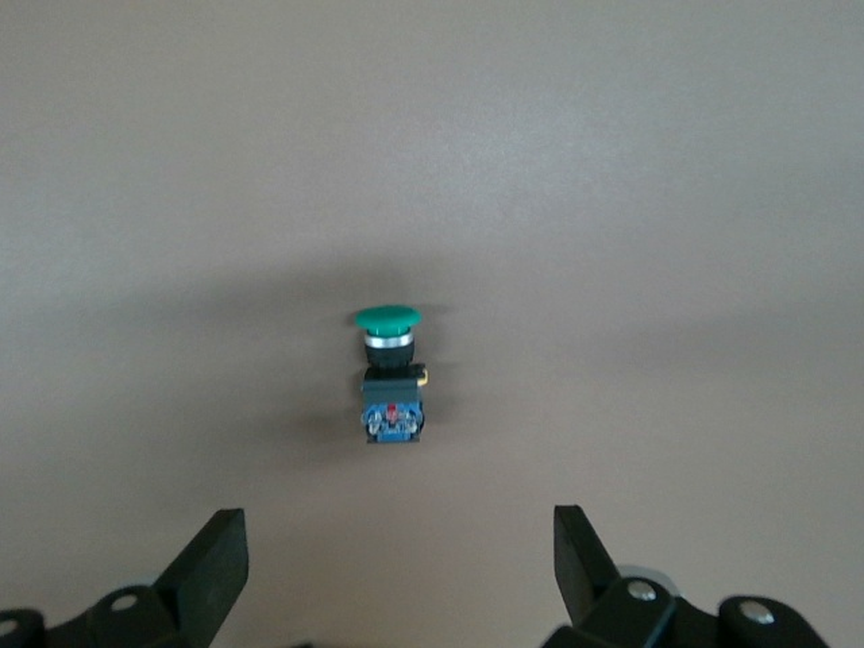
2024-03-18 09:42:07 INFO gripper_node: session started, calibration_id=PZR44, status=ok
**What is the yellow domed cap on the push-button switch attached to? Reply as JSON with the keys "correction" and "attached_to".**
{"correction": "The domed cap is green, not yellow", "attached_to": "a silver ring and a black collar above the switch's body"}

**Forward distance along the tool axis, fingertips to the button at pixel <392, 380>? Use metres.**
0.15 metres.

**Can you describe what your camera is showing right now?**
A push-button switch with a green mushroom-shaped cap and a blue lower section lies on a plain greyish-beige surface. Soft shadows fall around it, and two black gripper fingers reach in from the bottom left and bottom right. Nothing is held between the fingers.

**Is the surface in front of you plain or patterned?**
Plain, with no printed pattern

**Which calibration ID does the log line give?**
PZR44

